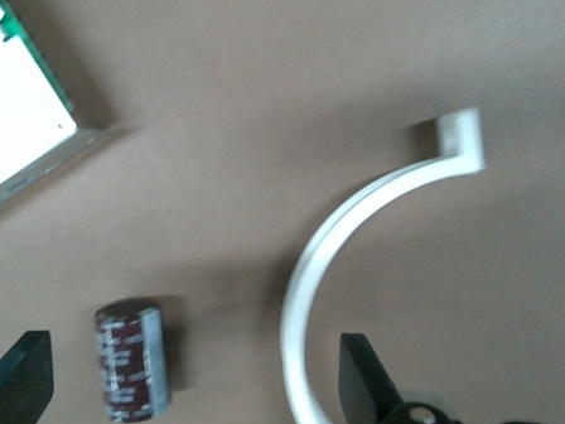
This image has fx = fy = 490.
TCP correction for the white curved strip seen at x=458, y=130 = right: 10.3 cm, up: 7.7 cm
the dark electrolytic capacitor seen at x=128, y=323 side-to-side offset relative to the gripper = left: 3.1 cm
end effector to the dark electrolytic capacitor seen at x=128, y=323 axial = 4.2 cm
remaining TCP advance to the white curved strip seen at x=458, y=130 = 3.6 cm
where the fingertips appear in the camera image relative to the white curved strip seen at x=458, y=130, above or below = below
